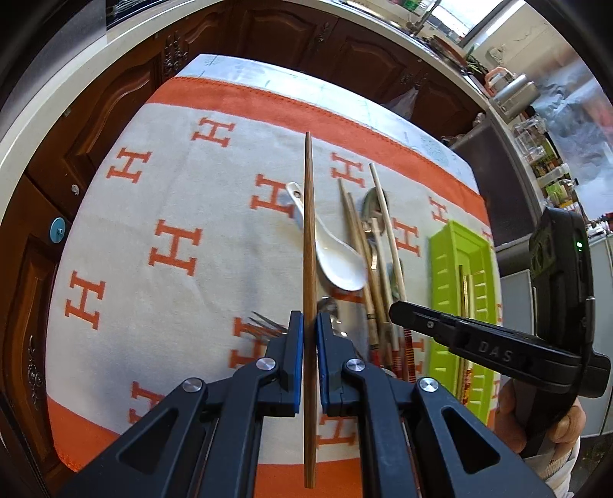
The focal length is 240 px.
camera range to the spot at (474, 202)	40 centimeters
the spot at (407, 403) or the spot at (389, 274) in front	the spot at (407, 403)
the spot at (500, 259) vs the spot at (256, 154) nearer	the spot at (256, 154)
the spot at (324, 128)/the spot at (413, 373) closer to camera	the spot at (413, 373)
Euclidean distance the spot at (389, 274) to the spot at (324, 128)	22 centimeters
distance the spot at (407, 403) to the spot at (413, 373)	19 centimeters
